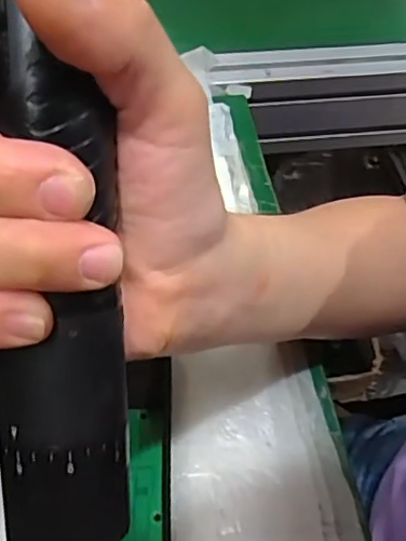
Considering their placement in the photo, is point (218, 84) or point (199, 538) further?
point (218, 84)

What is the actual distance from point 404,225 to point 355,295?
51 mm

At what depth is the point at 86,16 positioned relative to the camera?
123 millimetres

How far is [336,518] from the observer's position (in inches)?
11.08

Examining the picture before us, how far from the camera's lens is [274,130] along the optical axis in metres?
0.516

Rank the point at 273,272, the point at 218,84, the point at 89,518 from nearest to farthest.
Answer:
the point at 89,518, the point at 273,272, the point at 218,84

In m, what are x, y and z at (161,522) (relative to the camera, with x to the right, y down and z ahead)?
(-0.018, 0.106, 0.262)

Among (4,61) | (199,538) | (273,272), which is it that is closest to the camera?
(4,61)

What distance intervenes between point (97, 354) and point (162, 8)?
117.4cm

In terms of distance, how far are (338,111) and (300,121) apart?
1.28 inches

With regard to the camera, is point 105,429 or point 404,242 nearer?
point 105,429

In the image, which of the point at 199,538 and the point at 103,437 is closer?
the point at 103,437

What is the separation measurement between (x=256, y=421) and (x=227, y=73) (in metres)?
0.283

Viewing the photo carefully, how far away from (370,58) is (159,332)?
1.287 ft

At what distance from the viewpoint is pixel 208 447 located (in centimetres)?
29.3

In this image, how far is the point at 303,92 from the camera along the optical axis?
19.11 inches

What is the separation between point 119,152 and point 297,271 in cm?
10.1

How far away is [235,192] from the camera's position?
0.397 metres

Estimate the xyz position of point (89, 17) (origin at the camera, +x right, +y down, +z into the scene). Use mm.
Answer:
(-24, -53, 124)

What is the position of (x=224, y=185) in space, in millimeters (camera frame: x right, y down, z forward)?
(14, -57, 399)

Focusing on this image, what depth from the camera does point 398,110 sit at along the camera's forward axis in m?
0.516

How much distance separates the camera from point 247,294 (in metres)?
0.204

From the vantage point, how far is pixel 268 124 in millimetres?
509
